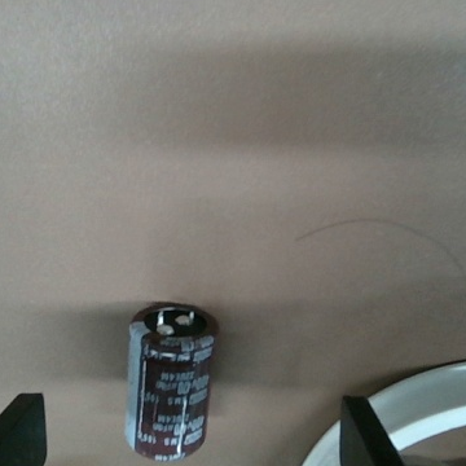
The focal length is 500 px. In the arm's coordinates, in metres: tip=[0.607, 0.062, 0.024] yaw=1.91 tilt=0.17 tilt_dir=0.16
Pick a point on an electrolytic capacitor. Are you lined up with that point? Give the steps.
Electrolytic capacitor: at (171, 379)
Where the gripper would land: (193, 415)
Error right in the image ≈ -0.007 m
Error up in the image ≈ 0.014 m
Image right, in the arm's axes = (cos(yaw), sin(yaw)) = (cos(1.91), sin(1.91)) = (-0.333, 0.943)
Image up, in the arm's axes = (-sin(yaw), cos(yaw)) = (-0.943, -0.333)
Move = error right · image right + error up · image up = -0.007 · (-0.333, 0.943) + 0.014 · (-0.943, -0.333) = (-0.011, -0.011) m
Goal = tip + move = (0.607, 0.062) + (-0.011, -0.011) = (0.596, 0.051) m
Distance to move = √((-0.011)² + (-0.011)²) = 0.016 m
Lined up (within 0.02 m)? 0.016 < 0.02, so yes
